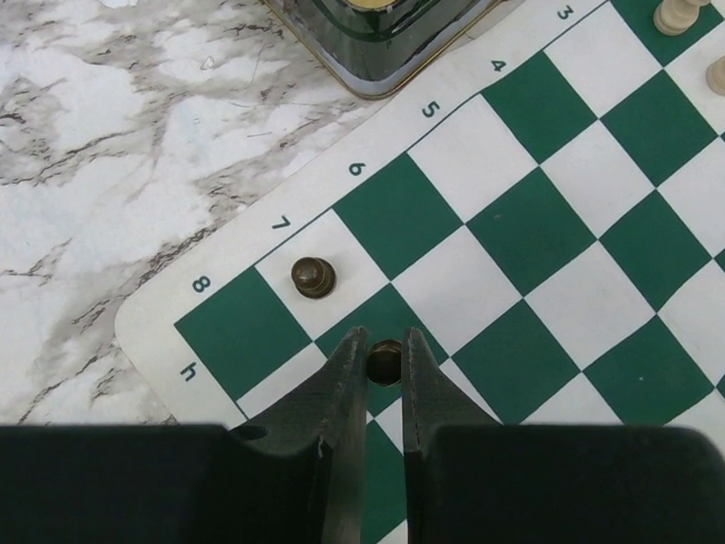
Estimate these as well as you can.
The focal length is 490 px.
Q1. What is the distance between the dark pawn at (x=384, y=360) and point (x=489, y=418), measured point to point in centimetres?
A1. approx. 6.6 cm

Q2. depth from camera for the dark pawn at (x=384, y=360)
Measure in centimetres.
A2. approx. 14.4 cm

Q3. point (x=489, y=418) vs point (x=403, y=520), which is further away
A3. point (x=403, y=520)

